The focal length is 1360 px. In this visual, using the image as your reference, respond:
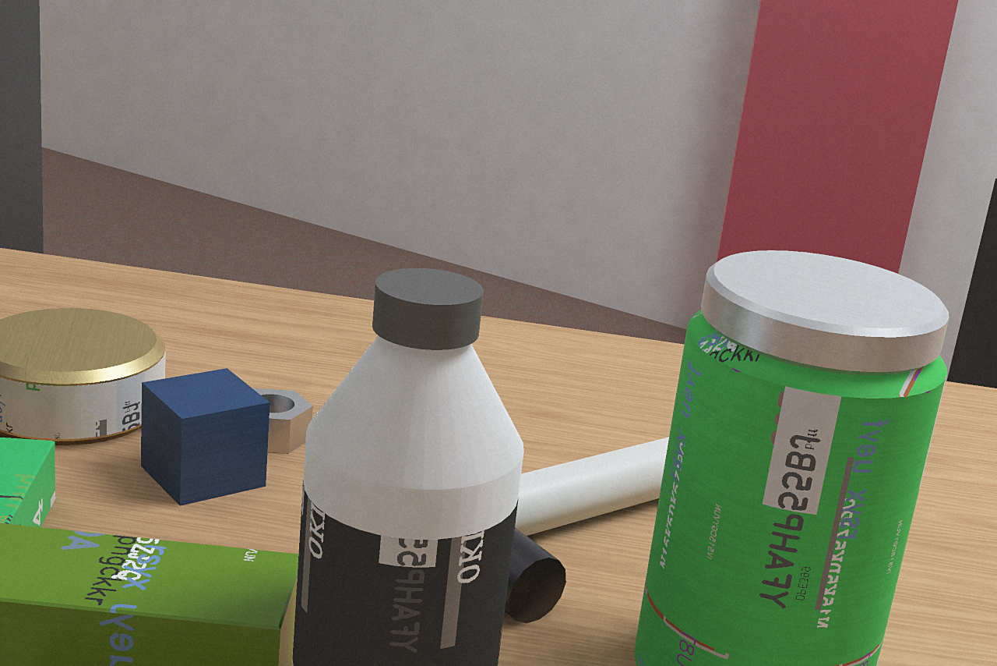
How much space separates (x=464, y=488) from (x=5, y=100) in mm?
1144

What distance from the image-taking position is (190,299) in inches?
30.65

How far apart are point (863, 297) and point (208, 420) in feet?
0.88

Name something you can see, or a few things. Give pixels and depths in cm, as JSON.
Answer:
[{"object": "jar", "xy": [791, 463], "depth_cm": 40.7}, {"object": "cube", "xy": [204, 435], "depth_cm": 55.2}]

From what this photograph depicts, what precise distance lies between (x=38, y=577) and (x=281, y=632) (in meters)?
0.08

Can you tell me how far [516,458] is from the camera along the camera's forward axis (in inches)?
15.16

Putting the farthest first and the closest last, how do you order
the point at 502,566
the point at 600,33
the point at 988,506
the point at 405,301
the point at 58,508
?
the point at 600,33 > the point at 988,506 > the point at 58,508 > the point at 502,566 > the point at 405,301

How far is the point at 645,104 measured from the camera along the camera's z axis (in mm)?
2764

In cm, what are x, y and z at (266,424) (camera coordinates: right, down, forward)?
(-9.7, 3.8, 56.9)

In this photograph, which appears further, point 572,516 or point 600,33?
point 600,33

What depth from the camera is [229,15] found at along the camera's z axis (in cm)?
323.1

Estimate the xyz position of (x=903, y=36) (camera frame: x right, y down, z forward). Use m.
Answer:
(0.703, -0.515, 2.368)

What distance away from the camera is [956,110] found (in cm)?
246.7

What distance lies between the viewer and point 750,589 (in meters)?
0.42

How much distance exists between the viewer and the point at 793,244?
2518mm

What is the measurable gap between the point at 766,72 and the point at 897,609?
1.99 meters

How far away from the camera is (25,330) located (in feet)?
2.04

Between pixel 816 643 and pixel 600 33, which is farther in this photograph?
pixel 600 33
